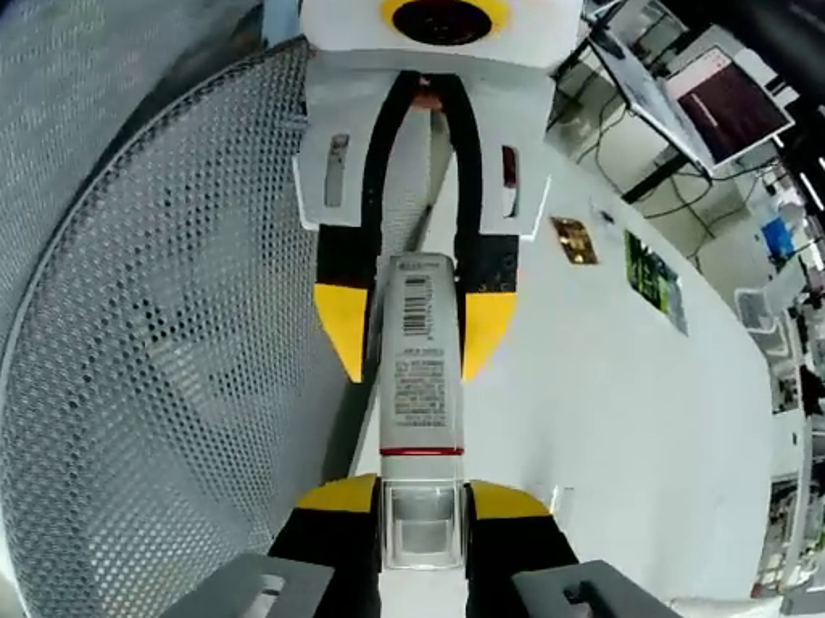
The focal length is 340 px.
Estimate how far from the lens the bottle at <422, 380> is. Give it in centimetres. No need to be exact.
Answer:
11
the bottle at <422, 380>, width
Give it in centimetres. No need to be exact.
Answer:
3
